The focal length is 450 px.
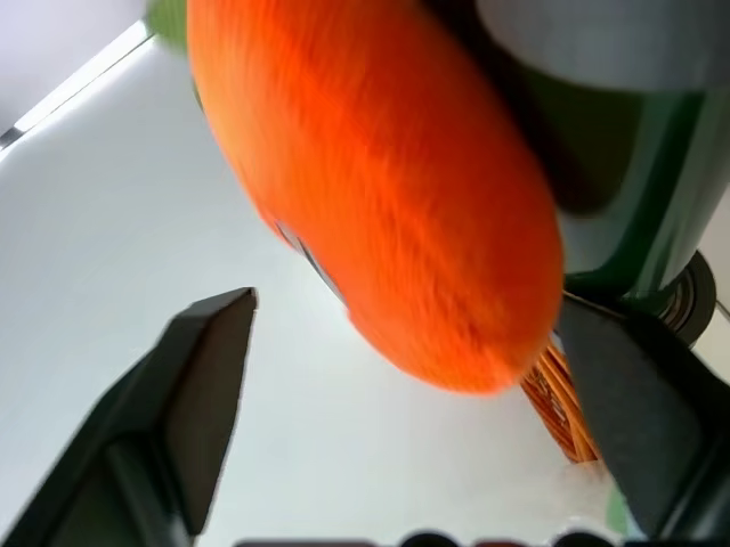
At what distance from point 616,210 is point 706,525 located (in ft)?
0.156

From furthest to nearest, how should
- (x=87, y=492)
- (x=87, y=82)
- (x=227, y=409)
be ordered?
(x=87, y=82), (x=227, y=409), (x=87, y=492)

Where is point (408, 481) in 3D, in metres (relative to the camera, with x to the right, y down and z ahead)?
(0.050, 0.242, 0.522)

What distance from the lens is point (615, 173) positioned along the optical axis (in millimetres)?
70

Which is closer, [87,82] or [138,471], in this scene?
[138,471]

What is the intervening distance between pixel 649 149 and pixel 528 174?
0.017 m

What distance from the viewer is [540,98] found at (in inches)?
2.65

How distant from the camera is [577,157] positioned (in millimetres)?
70

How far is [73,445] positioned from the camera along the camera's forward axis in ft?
0.203

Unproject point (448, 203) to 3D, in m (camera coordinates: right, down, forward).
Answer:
(0.013, -0.011, 0.069)

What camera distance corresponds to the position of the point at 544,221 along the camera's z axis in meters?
0.072

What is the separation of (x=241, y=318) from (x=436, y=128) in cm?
5.7

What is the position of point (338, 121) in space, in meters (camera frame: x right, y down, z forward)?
(-0.004, -0.024, 0.069)

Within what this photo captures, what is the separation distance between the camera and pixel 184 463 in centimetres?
6.8

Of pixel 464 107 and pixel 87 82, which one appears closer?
pixel 464 107

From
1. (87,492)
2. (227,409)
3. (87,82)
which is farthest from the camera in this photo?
(87,82)

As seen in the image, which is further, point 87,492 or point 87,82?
point 87,82

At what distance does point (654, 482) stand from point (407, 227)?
57 mm

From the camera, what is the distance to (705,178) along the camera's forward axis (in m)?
0.070

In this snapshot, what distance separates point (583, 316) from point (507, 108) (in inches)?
1.75

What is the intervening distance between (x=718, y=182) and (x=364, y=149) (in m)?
0.058

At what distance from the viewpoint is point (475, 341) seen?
0.074m

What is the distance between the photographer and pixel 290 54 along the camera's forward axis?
6.8 cm
